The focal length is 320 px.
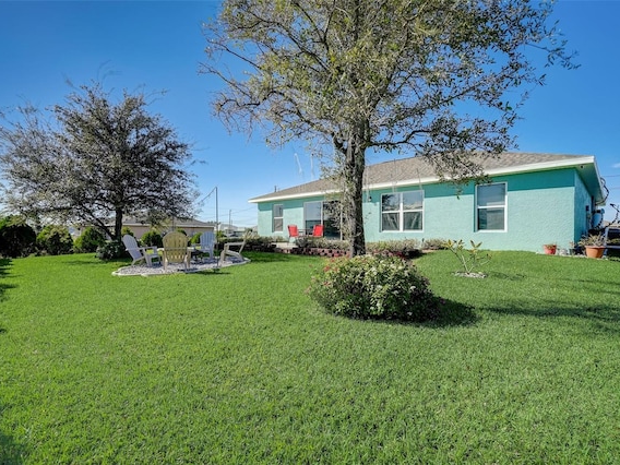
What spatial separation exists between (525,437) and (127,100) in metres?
14.9

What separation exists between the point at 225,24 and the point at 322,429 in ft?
21.8

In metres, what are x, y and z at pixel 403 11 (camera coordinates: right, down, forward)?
(1.33, -3.15, 4.55)

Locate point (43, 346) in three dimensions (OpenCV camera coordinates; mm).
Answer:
(-3226, 1381, 3834)

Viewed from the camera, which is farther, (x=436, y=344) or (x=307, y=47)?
(x=307, y=47)

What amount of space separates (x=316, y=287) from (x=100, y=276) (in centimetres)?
669

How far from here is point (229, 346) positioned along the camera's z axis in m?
3.83

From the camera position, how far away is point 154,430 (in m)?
2.33

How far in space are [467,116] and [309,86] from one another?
3008 millimetres

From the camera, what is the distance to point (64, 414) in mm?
2509

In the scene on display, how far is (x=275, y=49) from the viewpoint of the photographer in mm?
5961

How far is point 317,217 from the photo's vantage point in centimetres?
1792

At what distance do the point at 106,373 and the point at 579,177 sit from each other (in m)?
15.0

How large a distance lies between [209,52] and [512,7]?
544 cm

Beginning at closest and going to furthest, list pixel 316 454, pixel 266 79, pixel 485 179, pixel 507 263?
pixel 316 454 → pixel 266 79 → pixel 485 179 → pixel 507 263

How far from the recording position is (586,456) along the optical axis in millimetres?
2149

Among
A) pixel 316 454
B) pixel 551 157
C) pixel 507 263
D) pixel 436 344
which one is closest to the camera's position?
pixel 316 454

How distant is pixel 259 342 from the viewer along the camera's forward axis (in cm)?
396

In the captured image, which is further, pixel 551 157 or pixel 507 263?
pixel 551 157

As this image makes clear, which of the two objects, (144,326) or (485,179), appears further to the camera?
(485,179)

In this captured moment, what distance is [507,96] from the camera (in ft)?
18.3

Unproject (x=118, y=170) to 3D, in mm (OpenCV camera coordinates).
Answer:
(-7177, -2301, 11895)

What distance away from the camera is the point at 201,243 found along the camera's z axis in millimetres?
13107
